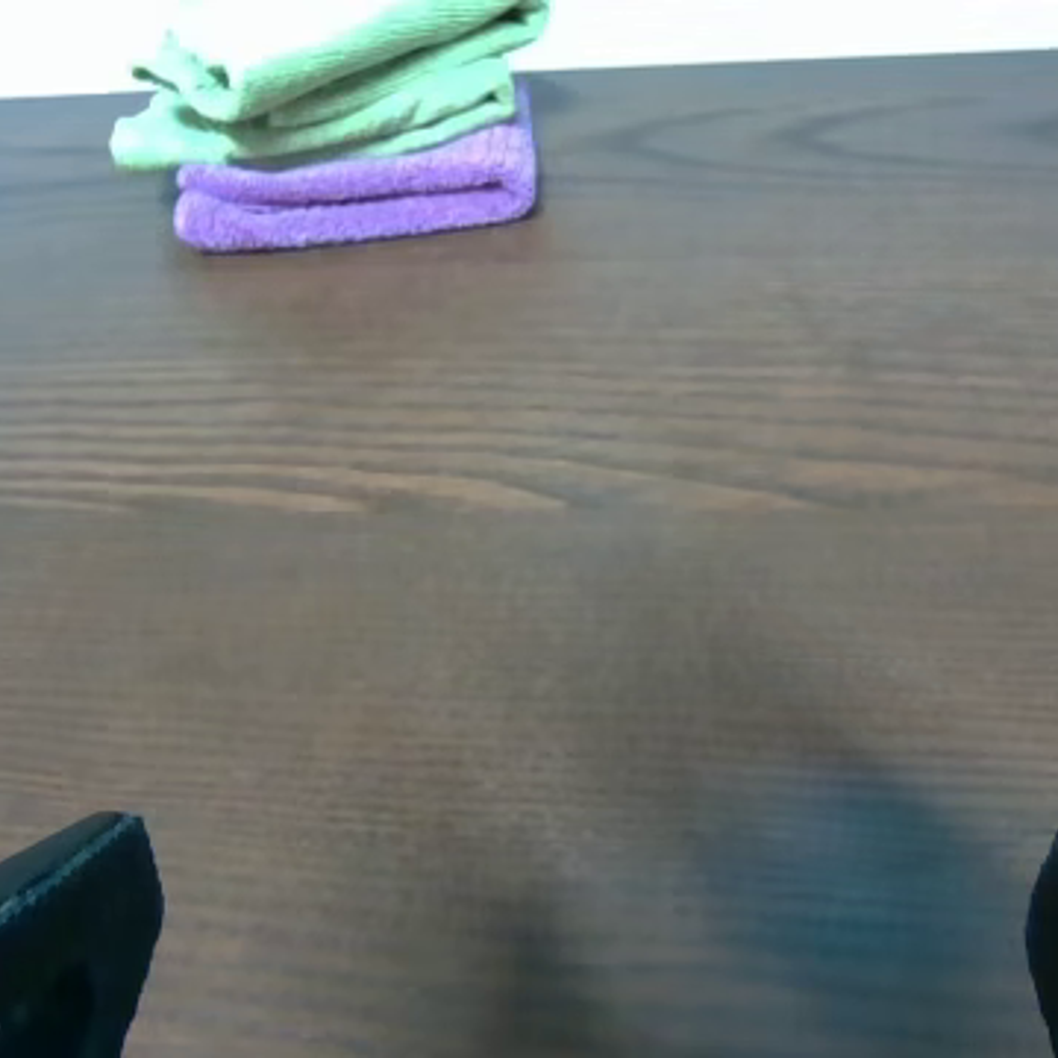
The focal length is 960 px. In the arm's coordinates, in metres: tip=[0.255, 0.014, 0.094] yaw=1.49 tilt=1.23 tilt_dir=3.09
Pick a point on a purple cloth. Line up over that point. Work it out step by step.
Purple cloth: pixel (465, 186)
Spot straight below the gripper: below the picture
Offset right in the picture ≈ -0.059 m
Offset up in the picture ≈ 0.345 m
Picture right, in the arm's axes = (cos(yaw), sin(yaw)) = (cos(1.49), sin(1.49)) = (0.081, 0.997)
Picture up, in the arm's axes = (-sin(yaw), cos(yaw)) = (-0.997, 0.081)
Move = offset right × picture right + offset up × picture up = -0.059 × (0.081, 0.997) + 0.345 × (-0.997, 0.081) = (-0.349, -0.031) m
New position = tip + move = (0.255, 0.014) + (-0.349, -0.031) = (-0.094, -0.017) m
Distance to move = √((-0.349)² + (-0.031)²) = 0.350 m
Lined up already (within 0.02 m)? 0.350 ≥ 0.02, so no
